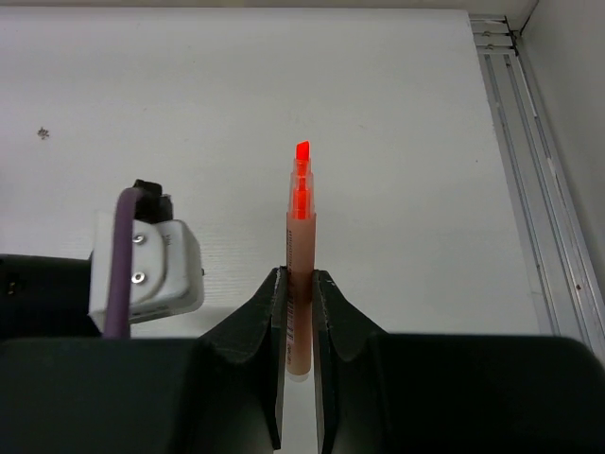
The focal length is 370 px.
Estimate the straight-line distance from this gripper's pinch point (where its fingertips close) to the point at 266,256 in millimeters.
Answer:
275

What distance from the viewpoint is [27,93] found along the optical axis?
531mm

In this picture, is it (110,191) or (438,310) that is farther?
(110,191)

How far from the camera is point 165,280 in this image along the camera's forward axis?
6.40 inches

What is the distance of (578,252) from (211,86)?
0.519m

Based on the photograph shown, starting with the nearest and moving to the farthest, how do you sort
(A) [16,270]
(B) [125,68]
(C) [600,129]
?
(A) [16,270]
(C) [600,129]
(B) [125,68]

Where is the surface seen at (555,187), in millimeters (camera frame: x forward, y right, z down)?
(471, 327, -48)

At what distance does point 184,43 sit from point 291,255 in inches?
21.60

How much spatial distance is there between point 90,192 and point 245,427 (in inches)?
18.86

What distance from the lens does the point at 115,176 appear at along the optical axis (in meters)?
0.470

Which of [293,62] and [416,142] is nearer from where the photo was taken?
[416,142]

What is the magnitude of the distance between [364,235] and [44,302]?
315 millimetres

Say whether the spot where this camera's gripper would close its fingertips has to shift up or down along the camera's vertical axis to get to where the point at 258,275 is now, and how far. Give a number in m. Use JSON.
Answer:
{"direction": "down", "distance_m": 0.035}

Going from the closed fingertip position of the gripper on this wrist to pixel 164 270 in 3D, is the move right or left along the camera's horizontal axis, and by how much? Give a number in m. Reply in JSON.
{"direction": "left", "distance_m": 0.059}

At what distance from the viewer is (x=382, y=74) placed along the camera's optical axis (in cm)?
53.1

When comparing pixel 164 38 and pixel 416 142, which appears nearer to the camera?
pixel 416 142

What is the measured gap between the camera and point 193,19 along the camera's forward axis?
0.587 metres

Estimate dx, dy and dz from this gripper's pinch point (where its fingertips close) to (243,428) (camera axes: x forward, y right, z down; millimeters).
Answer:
(-89, -9, 12)

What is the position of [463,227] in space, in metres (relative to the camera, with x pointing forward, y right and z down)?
(0.430, 0.191, 0.002)

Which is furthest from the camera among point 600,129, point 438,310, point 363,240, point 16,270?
point 600,129

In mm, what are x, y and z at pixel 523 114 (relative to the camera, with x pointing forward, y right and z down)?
(519, 315, -156)

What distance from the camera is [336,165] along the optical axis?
46.8 centimetres

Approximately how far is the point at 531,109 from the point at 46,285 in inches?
23.80

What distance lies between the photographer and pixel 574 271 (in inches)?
16.63

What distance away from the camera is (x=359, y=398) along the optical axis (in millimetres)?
47

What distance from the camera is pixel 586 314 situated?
40.3cm

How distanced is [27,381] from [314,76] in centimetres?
55.1
